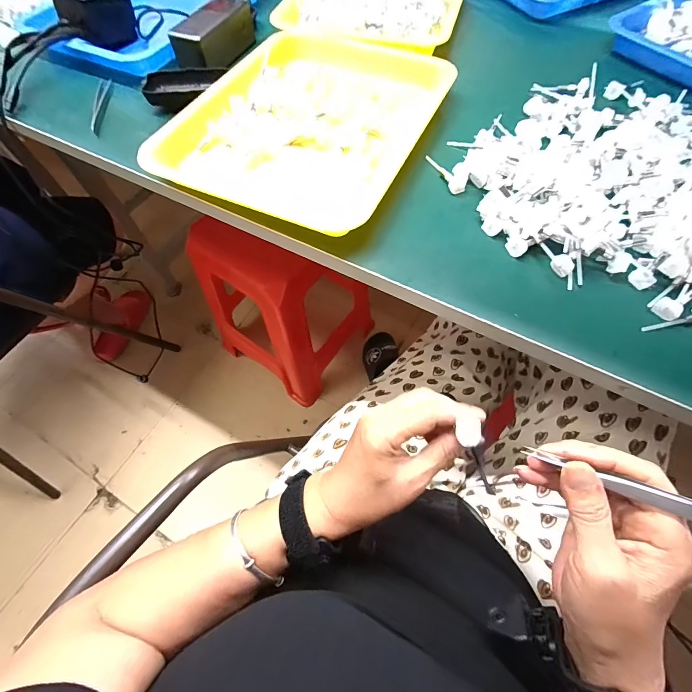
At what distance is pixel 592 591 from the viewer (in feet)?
0.639

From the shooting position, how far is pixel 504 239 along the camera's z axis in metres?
0.344

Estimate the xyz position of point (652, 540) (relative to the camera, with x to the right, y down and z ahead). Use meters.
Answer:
(0.173, 0.110, 0.200)

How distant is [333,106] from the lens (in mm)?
440

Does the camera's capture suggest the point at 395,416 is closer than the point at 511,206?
Yes

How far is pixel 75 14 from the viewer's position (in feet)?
1.611

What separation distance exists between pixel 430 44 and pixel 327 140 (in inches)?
9.99

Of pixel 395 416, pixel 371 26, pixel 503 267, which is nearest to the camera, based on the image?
pixel 395 416

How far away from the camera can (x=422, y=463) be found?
259mm

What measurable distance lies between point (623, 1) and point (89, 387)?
147.7cm

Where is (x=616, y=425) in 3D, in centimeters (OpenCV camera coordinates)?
(30.4, 8.9, 39.6)

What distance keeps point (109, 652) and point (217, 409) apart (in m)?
0.858

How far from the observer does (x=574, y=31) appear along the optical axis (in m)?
0.532

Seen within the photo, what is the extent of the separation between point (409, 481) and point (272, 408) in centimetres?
84.8

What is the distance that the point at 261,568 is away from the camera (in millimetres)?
264

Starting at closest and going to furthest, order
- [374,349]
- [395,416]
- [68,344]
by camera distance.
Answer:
[395,416] < [374,349] < [68,344]

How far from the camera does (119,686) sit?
0.708 ft

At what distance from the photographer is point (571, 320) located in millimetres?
302

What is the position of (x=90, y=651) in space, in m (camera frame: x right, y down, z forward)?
(-0.167, 0.200, 0.231)

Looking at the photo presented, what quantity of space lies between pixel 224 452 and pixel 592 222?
452mm

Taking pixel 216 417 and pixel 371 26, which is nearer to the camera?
pixel 371 26

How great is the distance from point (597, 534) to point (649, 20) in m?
0.711

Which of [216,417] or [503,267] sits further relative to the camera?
[216,417]
